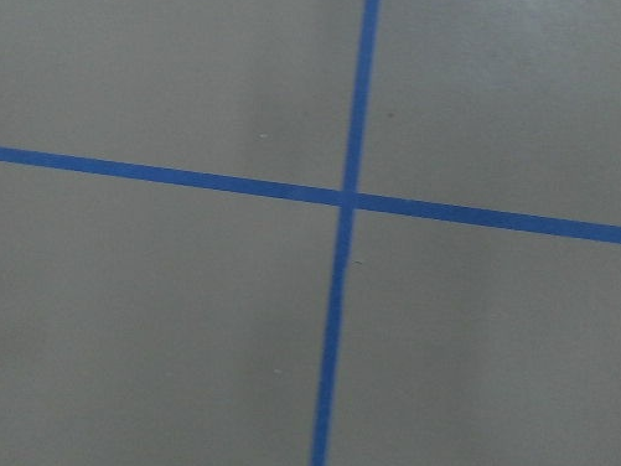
pixel <115, 234> depth from viewpoint - 39.9 centimeters
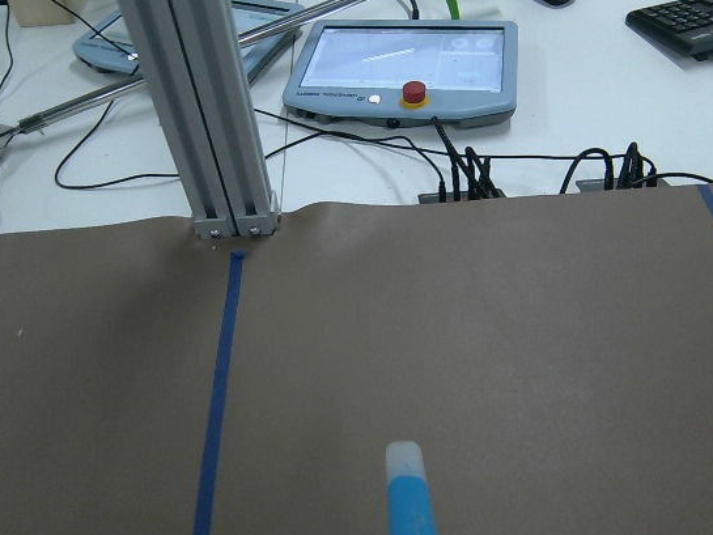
pixel <198, 412> depth from viewpoint - 42.5 centimeters
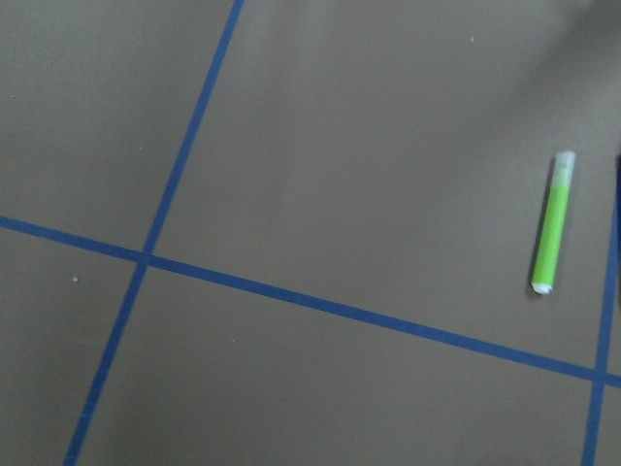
pixel <568, 91> depth from viewpoint - 42.3 centimeters
